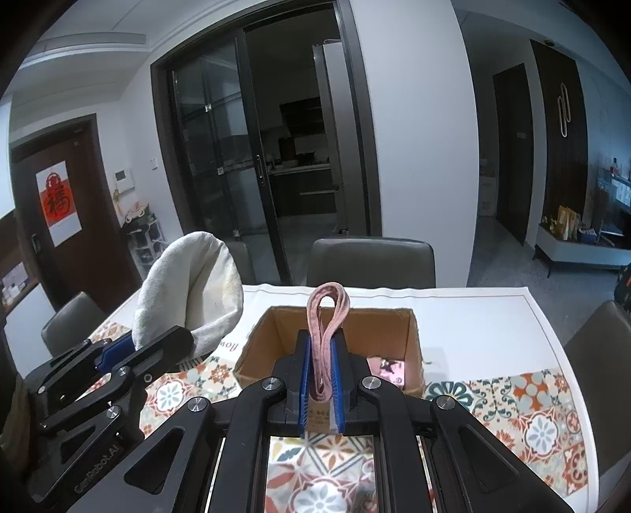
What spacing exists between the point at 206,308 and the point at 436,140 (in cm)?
132.8

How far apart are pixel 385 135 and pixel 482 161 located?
2506 mm

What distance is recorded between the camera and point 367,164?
47.90 inches

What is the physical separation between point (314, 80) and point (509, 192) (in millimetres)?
2979

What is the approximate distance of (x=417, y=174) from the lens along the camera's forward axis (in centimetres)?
116.4

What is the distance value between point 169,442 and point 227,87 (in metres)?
1.82

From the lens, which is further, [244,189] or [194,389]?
[244,189]

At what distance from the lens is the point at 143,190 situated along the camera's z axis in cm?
166.7

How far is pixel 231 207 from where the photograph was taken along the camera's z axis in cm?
169.4

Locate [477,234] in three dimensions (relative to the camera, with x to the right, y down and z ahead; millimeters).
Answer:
(1883, -447, 2425)

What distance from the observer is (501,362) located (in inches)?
14.07

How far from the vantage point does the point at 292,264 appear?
2323 mm

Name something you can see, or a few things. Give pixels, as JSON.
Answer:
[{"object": "looped pink fabric band", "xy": [327, 315]}, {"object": "open cardboard box", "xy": [412, 335]}, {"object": "patterned tablecloth", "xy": [532, 398]}]

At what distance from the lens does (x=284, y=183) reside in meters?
3.35

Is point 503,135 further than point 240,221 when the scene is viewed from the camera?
Yes

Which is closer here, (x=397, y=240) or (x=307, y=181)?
(x=397, y=240)

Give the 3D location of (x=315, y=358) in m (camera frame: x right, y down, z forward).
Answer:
(-0.002, 0.039, 0.106)

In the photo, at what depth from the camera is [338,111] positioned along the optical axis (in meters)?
1.25
